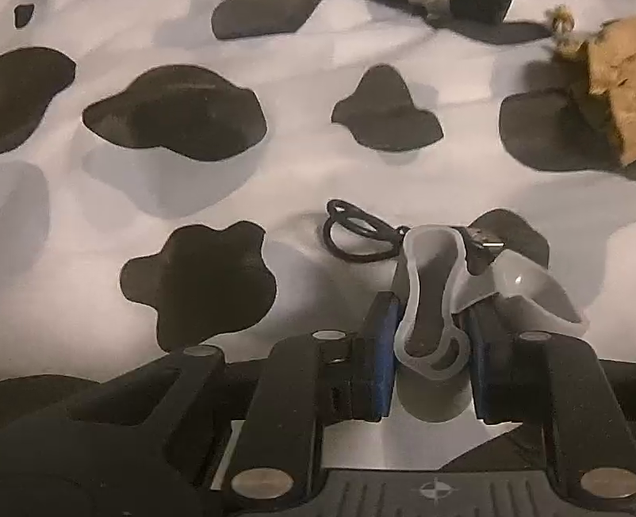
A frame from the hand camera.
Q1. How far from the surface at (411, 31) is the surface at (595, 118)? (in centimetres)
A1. About 10.5 cm.

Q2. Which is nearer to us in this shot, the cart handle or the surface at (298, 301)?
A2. I can't tell, because I don't see any cart handle.

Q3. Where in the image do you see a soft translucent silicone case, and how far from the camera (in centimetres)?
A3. (439, 303), 13.8 cm

